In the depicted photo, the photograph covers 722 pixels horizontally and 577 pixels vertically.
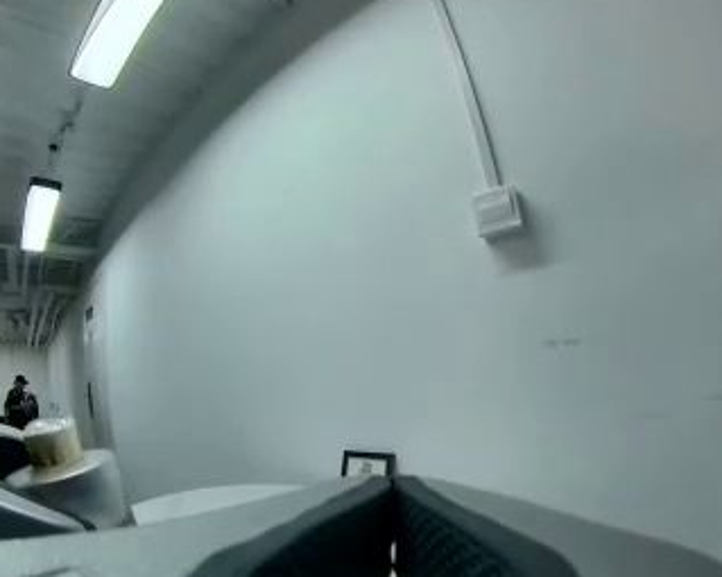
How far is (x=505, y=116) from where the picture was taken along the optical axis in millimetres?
653

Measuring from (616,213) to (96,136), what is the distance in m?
2.55

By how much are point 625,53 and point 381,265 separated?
0.71 m

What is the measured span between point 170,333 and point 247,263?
0.71 metres

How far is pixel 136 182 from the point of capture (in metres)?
2.14

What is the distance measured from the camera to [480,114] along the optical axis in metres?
0.69

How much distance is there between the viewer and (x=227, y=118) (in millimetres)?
1388

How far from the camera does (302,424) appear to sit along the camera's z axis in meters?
0.94

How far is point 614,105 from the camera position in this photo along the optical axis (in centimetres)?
51.6

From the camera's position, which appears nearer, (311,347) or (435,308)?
(435,308)

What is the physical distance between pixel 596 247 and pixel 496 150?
0.945ft

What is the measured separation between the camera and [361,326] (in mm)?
839

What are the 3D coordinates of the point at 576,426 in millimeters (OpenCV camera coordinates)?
(387, 249, 518)

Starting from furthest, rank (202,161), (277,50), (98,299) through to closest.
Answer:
1. (98,299)
2. (202,161)
3. (277,50)

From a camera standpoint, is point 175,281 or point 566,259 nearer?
point 566,259

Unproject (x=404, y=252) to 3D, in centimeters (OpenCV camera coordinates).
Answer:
(9.8, -8.4, 78.1)

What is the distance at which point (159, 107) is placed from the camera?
5.553 ft

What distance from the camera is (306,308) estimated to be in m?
0.96

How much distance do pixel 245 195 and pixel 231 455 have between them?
0.96 meters

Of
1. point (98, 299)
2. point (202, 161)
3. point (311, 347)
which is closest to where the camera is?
point (311, 347)

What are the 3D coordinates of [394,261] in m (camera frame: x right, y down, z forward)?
(0.079, -0.064, 0.795)

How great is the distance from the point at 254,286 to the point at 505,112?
893 mm
